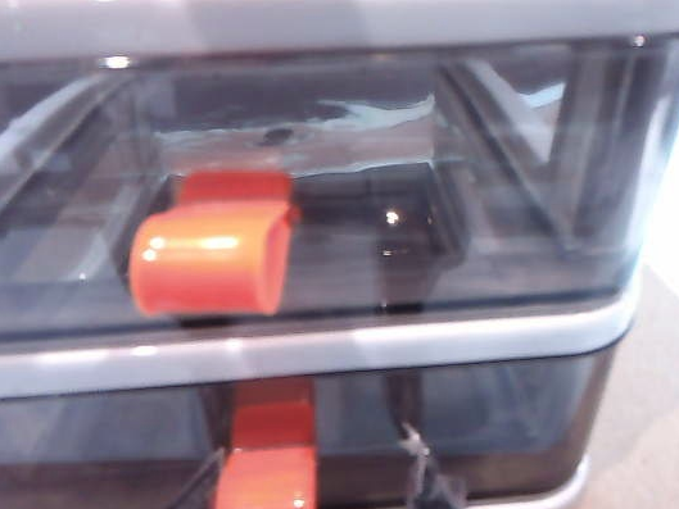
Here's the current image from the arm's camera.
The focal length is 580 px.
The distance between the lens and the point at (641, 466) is 132 mm.
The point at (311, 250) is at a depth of 96 mm.
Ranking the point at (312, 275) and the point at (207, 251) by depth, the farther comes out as the point at (312, 275).
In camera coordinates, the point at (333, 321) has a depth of 100 mm.
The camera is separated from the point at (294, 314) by 100 mm.
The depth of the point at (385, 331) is 100 mm.
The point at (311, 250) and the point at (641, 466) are 96 mm apart.
